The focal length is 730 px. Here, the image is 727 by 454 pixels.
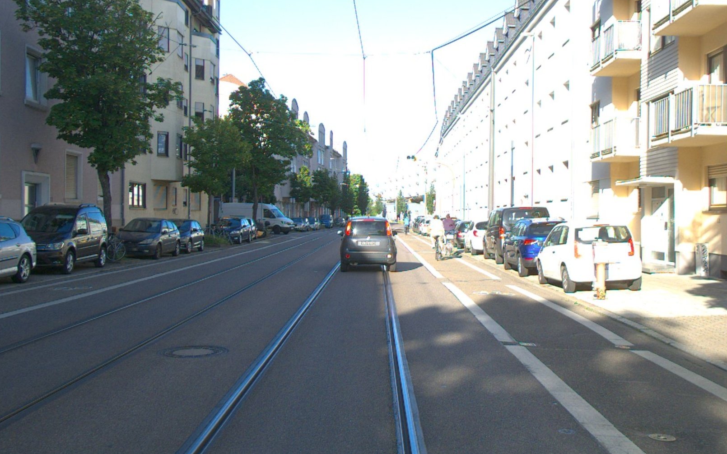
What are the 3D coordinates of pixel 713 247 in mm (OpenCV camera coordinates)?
(8857, 505, 18185)

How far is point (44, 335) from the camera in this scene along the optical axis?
9.41 m

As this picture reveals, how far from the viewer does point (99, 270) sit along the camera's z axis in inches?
864

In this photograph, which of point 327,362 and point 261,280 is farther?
point 261,280

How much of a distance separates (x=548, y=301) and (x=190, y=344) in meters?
7.31

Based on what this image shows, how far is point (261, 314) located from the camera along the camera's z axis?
11433mm

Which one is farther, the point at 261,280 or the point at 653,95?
the point at 653,95

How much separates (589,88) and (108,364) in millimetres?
23169

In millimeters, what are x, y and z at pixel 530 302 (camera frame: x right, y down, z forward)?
(3068, 1327, 13350)

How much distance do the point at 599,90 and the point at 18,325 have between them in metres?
21.1

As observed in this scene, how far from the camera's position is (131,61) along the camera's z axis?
2379 centimetres

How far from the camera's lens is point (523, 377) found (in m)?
6.97

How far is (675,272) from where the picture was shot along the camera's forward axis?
18212 millimetres

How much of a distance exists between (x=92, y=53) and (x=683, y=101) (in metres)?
17.8

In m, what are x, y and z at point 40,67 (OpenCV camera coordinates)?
(-11.74, -5.54, 26.81)

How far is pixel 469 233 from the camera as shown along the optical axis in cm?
3225

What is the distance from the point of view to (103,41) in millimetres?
23898

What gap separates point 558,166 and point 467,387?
25.7m

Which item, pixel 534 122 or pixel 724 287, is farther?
pixel 534 122

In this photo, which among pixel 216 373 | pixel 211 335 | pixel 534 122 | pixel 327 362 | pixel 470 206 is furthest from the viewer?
pixel 470 206

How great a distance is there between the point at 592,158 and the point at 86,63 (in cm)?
1689

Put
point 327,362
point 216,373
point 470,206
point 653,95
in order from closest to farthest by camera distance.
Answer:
1. point 216,373
2. point 327,362
3. point 653,95
4. point 470,206

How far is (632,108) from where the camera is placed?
23841 millimetres
